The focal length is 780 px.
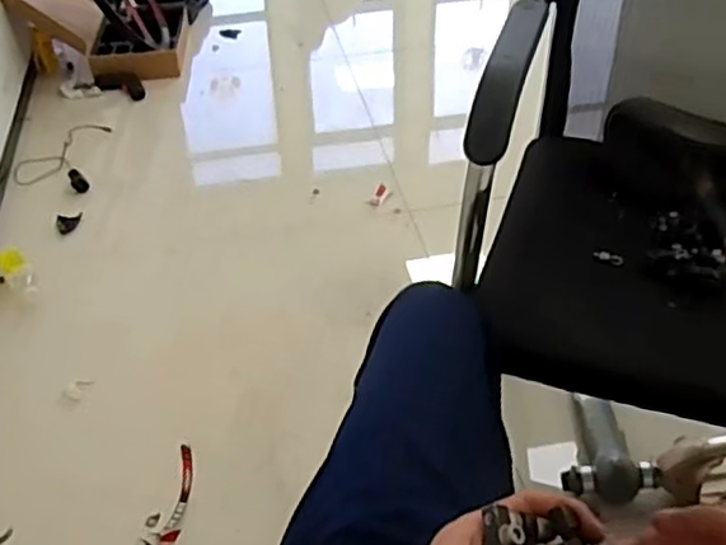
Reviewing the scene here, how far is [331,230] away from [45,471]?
0.784 meters

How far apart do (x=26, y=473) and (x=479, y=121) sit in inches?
35.48

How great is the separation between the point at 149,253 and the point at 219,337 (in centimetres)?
29.8

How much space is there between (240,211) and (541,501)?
1448mm

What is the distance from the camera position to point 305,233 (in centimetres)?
173.4

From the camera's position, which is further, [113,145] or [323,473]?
[113,145]

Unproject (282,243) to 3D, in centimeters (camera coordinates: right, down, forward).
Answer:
(-17.9, -6.5, 172.9)

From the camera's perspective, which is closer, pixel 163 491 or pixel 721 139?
pixel 721 139

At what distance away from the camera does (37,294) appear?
1509 millimetres

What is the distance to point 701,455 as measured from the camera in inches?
44.56

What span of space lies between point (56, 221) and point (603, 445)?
122.5cm

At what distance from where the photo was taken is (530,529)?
37.7 centimetres

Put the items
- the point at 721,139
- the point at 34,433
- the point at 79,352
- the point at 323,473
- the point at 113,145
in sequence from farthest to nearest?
the point at 113,145 → the point at 79,352 → the point at 34,433 → the point at 721,139 → the point at 323,473

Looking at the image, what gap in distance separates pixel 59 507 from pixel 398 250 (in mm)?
840

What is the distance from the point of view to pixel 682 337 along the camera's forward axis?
792mm

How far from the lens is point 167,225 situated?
1.753 m

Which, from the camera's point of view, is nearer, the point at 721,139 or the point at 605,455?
the point at 721,139

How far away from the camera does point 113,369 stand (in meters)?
1.400

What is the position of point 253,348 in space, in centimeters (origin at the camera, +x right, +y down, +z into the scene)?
(-21.5, 15.0, 152.6)

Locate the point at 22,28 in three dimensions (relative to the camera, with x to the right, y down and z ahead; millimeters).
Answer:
(-965, -691, 2152)

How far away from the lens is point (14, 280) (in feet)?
4.910

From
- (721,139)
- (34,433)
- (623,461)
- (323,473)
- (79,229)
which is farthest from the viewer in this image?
(79,229)

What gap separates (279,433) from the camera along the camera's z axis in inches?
53.71
